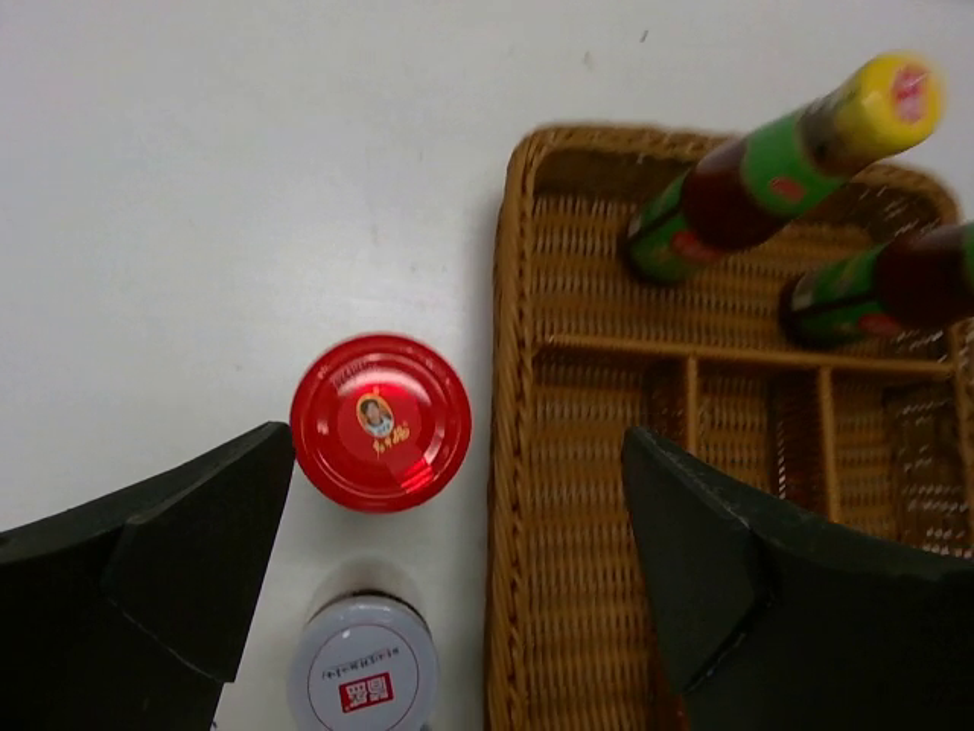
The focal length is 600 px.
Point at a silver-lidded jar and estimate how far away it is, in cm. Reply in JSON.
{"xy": [362, 670], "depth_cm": 23.9}
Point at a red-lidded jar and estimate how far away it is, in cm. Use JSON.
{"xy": [378, 422], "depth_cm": 21.5}
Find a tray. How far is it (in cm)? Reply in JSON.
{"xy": [510, 459], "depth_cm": 29.7}
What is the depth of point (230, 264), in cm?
34.5
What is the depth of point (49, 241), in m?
0.330
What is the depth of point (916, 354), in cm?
37.7
